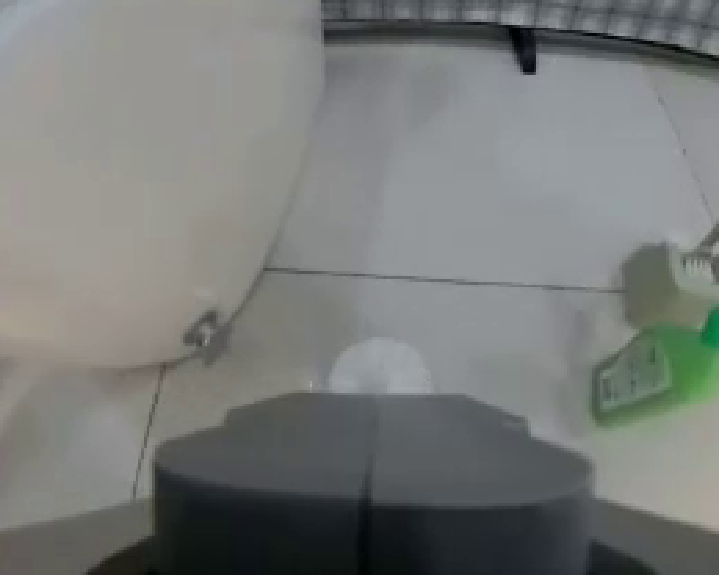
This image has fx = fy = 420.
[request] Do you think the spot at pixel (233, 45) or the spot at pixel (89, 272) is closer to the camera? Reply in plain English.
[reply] It looks like the spot at pixel (89, 272) is nearer.
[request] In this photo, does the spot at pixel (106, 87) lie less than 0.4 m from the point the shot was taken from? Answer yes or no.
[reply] yes
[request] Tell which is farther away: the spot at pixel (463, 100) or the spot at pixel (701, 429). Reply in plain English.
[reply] My answer is the spot at pixel (463, 100).
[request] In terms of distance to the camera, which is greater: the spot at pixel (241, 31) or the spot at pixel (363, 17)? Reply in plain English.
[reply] That's the spot at pixel (363, 17).
